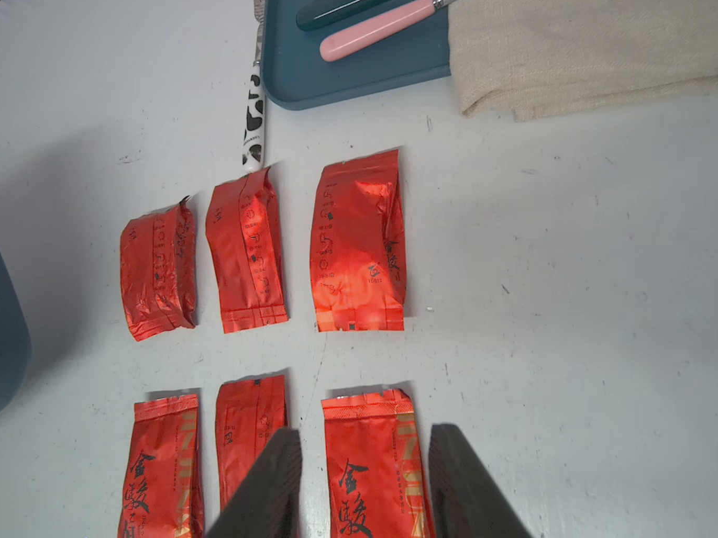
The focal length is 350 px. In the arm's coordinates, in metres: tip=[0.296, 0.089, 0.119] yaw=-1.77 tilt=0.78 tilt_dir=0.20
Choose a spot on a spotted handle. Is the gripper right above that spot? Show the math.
Spotted handle: pixel (256, 89)
Going straight down, the gripper lands at: (417, 381)
Offset right in the image ≈ -0.114 m
Offset up in the image ≈ 0.198 m
Image right, in the arm's axes = (cos(yaw), sin(yaw)) = (cos(-1.77), sin(-1.77)) = (-0.198, -0.980)
Image up, in the arm's axes = (-sin(yaw), cos(yaw)) = (0.980, -0.198)
Move = offset right × image right + offset up × image up = -0.114 × (-0.198, -0.980) + 0.198 × (0.980, -0.198) = (0.217, 0.073) m
Target = tip + move = (0.296, 0.089) + (0.217, 0.073) = (0.513, 0.162) m
Length of the move = √(0.217² + 0.073²) = 0.229 m
Lined up (within 0.02 m)? 0.229 ≥ 0.02, so no
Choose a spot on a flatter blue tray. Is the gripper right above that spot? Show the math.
Flatter blue tray: pixel (303, 74)
Going straight down, the gripper lands at: (417, 381)
Offset right in the image ≈ -0.073 m
Offset up in the image ≈ 0.201 m
Image right, in the arm's axes = (cos(yaw), sin(yaw)) = (cos(-1.77), sin(-1.77)) = (-0.198, -0.980)
Image up, in the arm's axes = (-sin(yaw), cos(yaw)) = (0.980, -0.198)
Move = offset right × image right + offset up × image up = -0.073 × (-0.198, -0.980) + 0.201 × (0.980, -0.198) = (0.211, 0.032) m
Target = tip + move = (0.296, 0.089) + (0.211, 0.032) = (0.507, 0.121) m
Length of the move = √(0.211² + 0.032²) = 0.213 m
Lined up (within 0.02 m)? 0.213 ≥ 0.02, so no
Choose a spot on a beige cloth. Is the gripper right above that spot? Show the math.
Beige cloth: pixel (603, 35)
Going straight down, the gripper lands at: (417, 381)
Offset right in the image ≈ 0.106 m
Offset up in the image ≈ 0.164 m
Image right, in the arm's axes = (cos(yaw), sin(yaw)) = (cos(-1.77), sin(-1.77)) = (-0.198, -0.980)
Image up, in the arm's axes = (-sin(yaw), cos(yaw)) = (0.980, -0.198)
Move = offset right × image right + offset up × image up = 0.106 × (-0.198, -0.980) + 0.164 × (0.980, -0.198) = (0.140, -0.136) m
Target = tip + move = (0.296, 0.089) + (0.140, -0.136) = (0.436, -0.047) m
Length of the move = √(0.140² + (-0.136)²) = 0.195 m
Lined up (within 0.02 m)? 0.195 ≥ 0.02, so no
